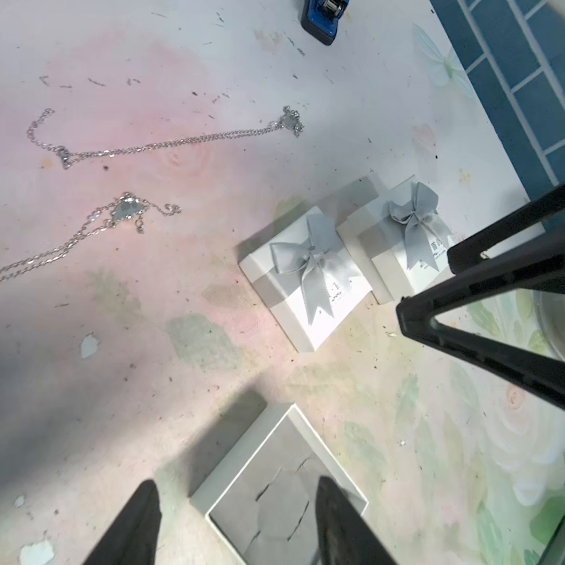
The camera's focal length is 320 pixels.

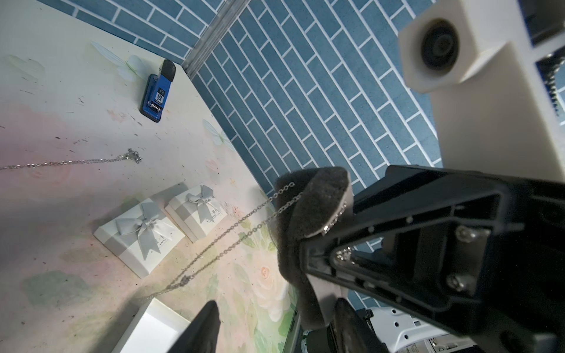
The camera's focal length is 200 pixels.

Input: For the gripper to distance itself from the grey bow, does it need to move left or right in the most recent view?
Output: right
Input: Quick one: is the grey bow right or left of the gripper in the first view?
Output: right
